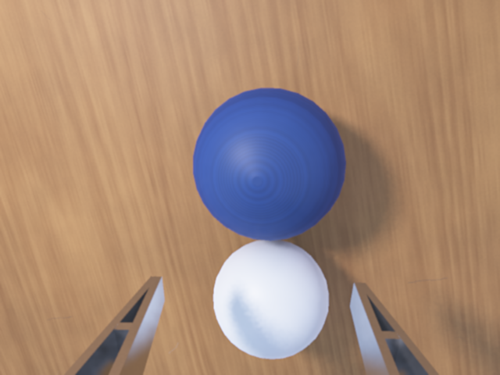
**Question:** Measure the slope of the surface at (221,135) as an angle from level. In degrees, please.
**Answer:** 38

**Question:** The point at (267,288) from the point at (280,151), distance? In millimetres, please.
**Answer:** 63

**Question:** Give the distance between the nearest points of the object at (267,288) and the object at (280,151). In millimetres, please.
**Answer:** 6

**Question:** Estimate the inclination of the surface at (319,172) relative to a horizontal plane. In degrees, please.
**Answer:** 40

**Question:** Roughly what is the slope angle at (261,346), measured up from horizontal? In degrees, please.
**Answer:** 21

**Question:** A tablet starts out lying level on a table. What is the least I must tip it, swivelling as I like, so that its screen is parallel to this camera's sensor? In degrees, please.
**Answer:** 17

